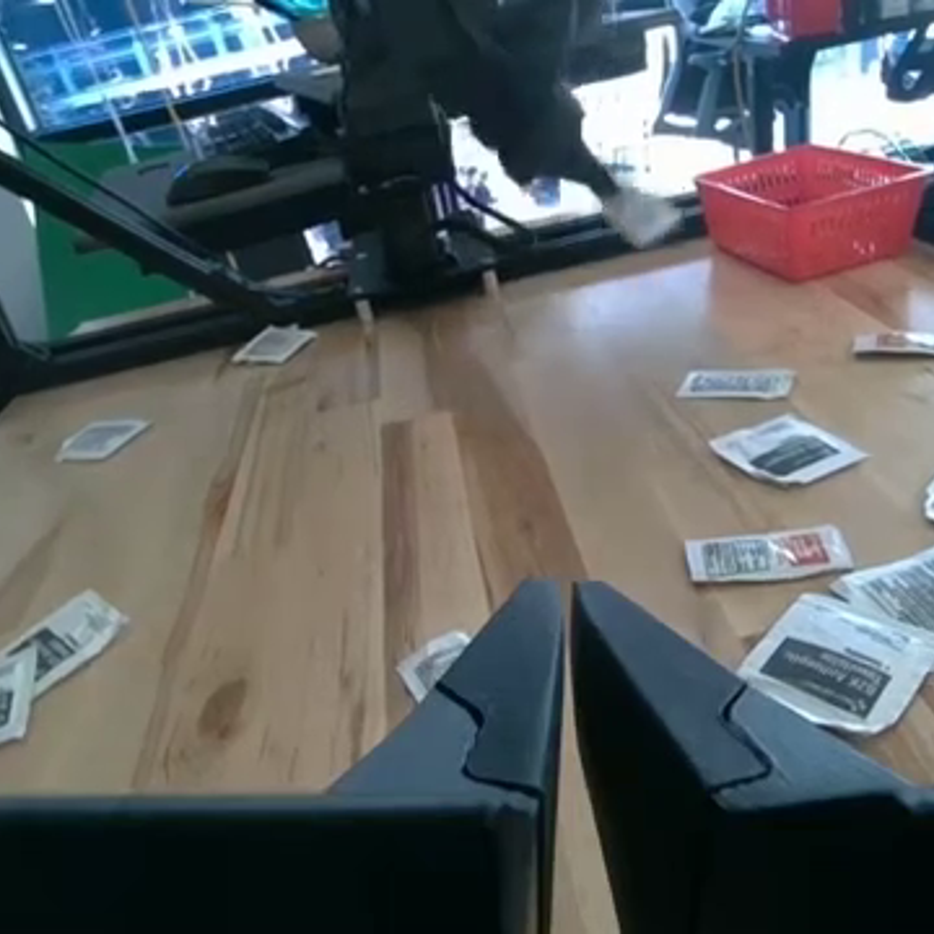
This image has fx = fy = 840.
After the gripper moves 23 centimeters in its pointing direction, are the fingertips short of the point level with the dark label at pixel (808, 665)? No.
Looking at this image, is the gripper to the left of the dark label? Yes.
